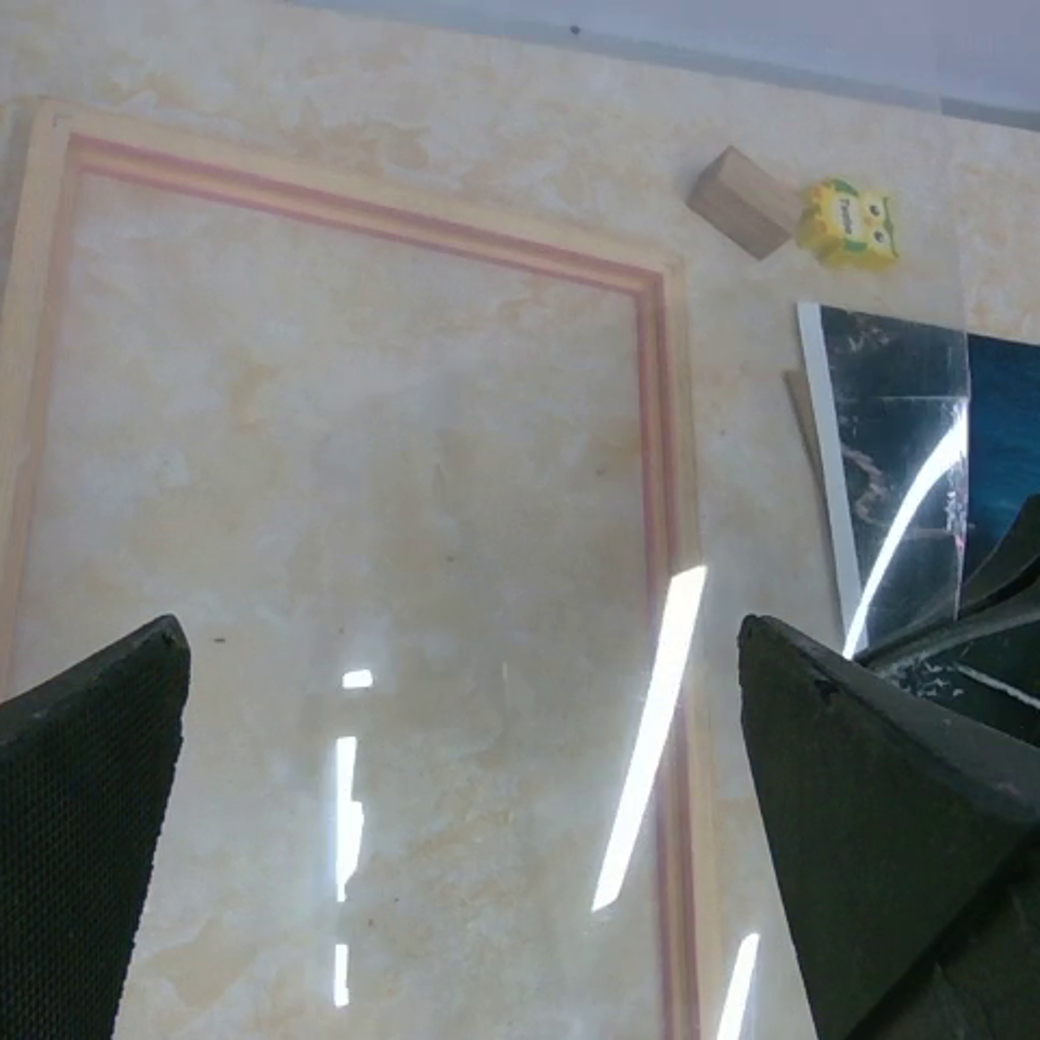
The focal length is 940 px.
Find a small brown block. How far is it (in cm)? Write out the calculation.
Pixel: (750, 206)
Edge pixels: (703, 173), (792, 235)
Apparent size = √((792 - 703)² + (235 - 173)²) = 108 px
Actual size ≈ 6.5 cm
Depth = focal length × actual size / apparent size = 940 × 6.5 / 108 = 56.6 cm
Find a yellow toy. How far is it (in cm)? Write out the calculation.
Pixel: (848, 228)
Edge pixels: (845, 266), (850, 186)
Apparent size = √((850 - 845)² + (266 - 186)²) = 80 px
Actual size ≈ 5.2 cm
Depth = focal length × actual size / apparent size = 940 × 5.2 / 80 = 61.1 cm
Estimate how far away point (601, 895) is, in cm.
43.4
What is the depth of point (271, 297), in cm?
44.6
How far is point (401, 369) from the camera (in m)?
0.46
